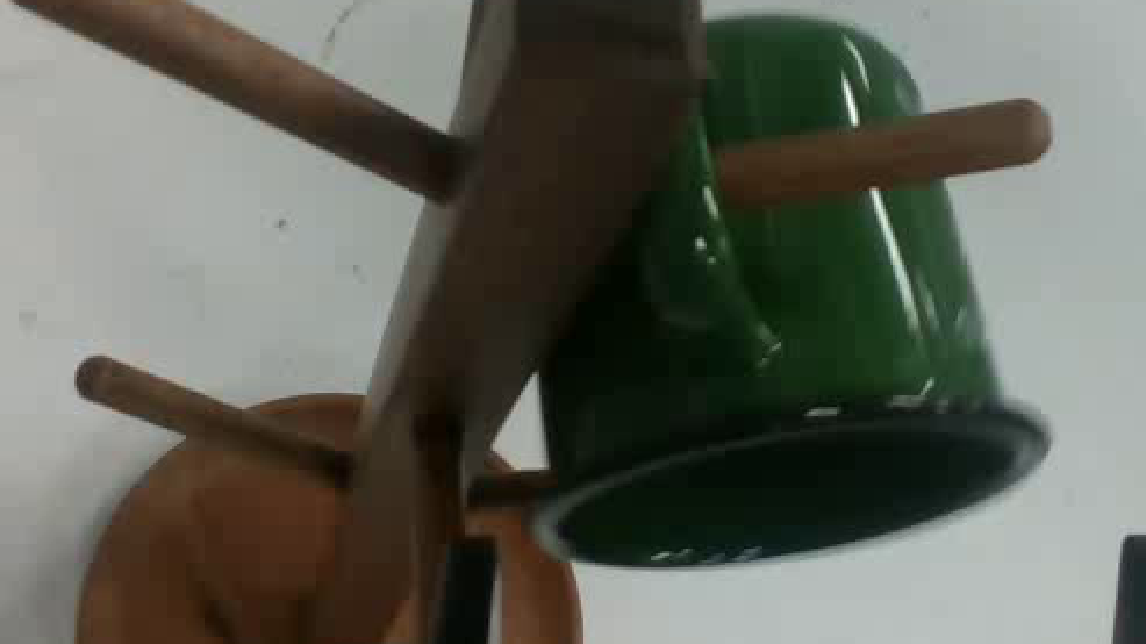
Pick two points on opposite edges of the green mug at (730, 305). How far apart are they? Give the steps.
True span ≈ 7.1 cm
Endpoints: (540, 377), (953, 221)
Apparent span = √((953 - 540)² + (377 - 221)²) = 441 px
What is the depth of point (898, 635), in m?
0.489
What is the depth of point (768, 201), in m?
0.203
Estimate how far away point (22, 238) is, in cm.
47.0
